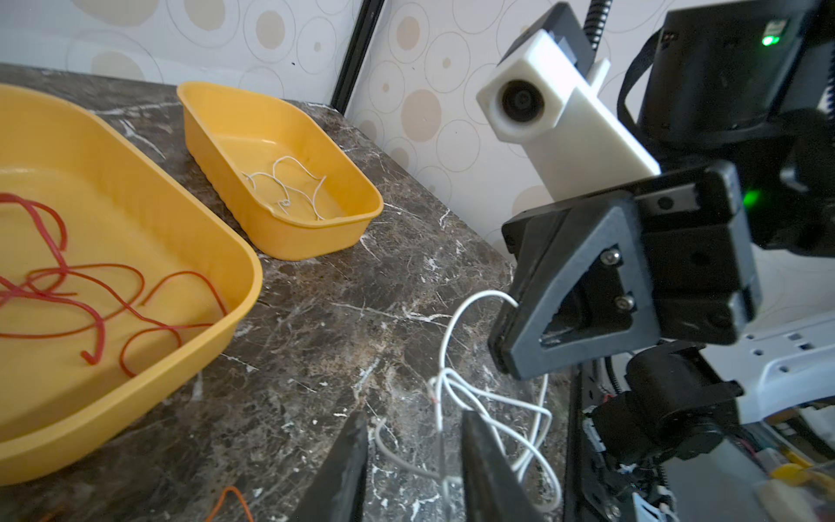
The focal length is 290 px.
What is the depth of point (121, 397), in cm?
13.1
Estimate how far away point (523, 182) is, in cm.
61.8
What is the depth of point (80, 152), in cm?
24.0
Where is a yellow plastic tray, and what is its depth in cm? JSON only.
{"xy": [245, 127], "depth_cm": 40.9}
